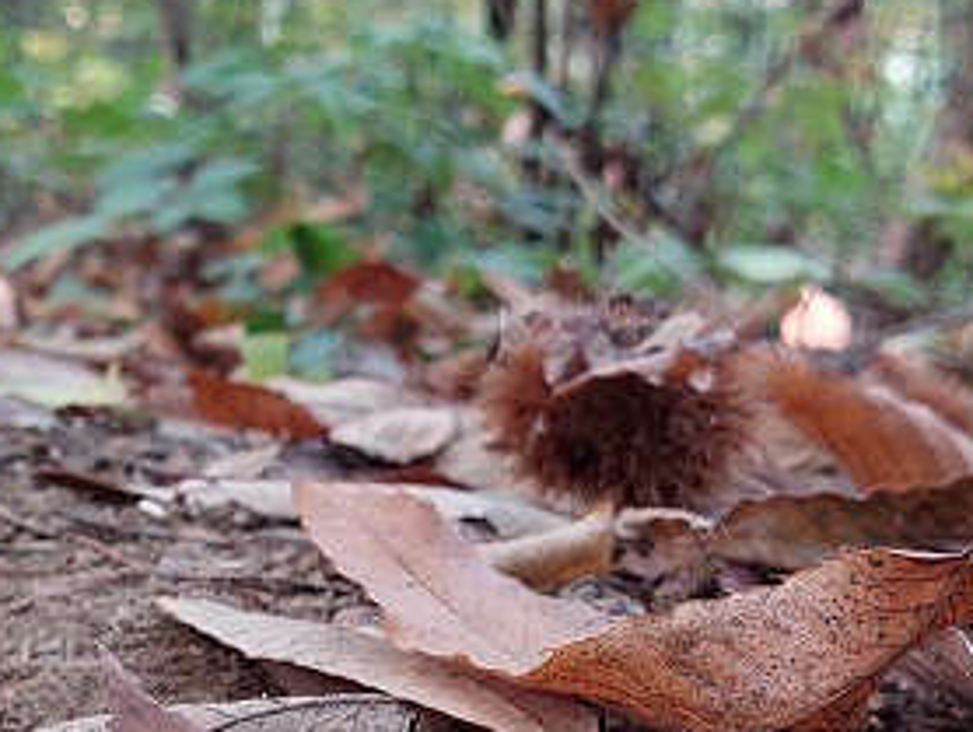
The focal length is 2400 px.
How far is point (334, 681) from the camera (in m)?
0.330
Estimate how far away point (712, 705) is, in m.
0.301
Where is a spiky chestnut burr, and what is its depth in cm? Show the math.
Pixel: (621, 408)
Endpoints: (481, 383), (754, 429)
Span in pixels = sqrt((754 - 481)^2 + (429 - 383)^2) = 277 px
True span ≈ 4.6 cm
Depth = focal length * true span / span in pixels = 2400 * 4.6 / 277 = 39.9 cm
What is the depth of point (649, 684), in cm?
30.3
